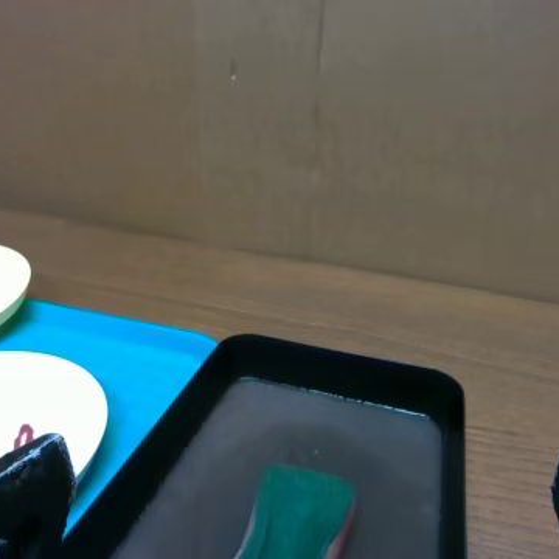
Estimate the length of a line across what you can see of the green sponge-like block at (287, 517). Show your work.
Real size ≈ 4.7 cm
Edges: (255, 506), (339, 535)
Size in the image = √((339 − 255)² + (535 − 506)²) = 89 px
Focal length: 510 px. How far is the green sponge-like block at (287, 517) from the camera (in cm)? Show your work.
Depth = focal length × real size ÷ size in the image = 510 × 4.7 ÷ 89 = 26.9 cm
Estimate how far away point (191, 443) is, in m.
0.345
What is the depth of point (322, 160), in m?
0.598
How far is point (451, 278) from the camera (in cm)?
62.0
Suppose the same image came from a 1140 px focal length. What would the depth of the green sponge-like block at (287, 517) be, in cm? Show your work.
Depth = focal length × real size ÷ size in the image = 1140 × 4.7 ÷ 89 = 60.2 cm
